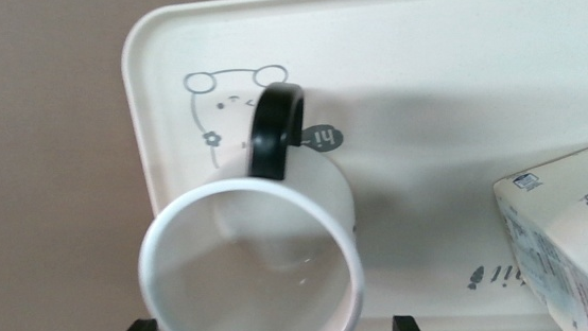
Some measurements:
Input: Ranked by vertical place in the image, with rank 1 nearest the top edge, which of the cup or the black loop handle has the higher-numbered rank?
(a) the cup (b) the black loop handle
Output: a
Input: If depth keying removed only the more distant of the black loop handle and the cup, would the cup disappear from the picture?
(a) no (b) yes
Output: b
